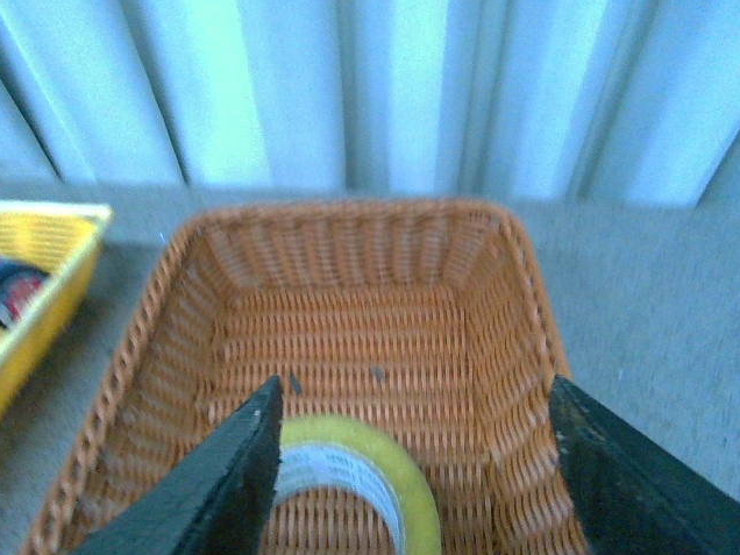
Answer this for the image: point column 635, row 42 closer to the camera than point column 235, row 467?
No
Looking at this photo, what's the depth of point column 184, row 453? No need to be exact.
10 in
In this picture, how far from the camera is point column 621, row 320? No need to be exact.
14 in
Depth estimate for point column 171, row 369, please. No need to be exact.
11 in
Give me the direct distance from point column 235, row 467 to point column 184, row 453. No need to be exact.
8 in
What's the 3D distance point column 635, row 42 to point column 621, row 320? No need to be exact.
9 in
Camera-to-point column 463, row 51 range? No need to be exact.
15 in
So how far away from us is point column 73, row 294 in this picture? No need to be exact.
13 in
